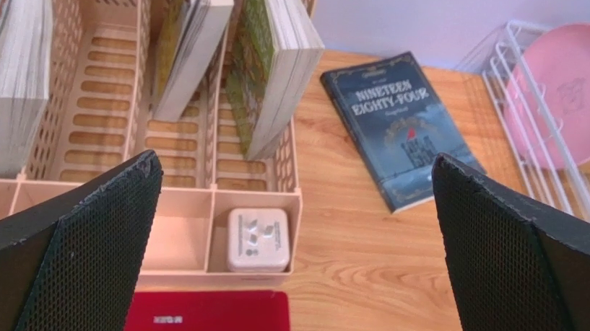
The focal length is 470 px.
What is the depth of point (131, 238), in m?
0.122
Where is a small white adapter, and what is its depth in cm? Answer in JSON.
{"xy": [257, 224], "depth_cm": 44.6}
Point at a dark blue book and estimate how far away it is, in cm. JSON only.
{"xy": [388, 105], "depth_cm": 64.0}
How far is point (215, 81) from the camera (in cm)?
49.4
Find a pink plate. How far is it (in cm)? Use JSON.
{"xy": [578, 58], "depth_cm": 62.0}
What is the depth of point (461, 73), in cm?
74.3
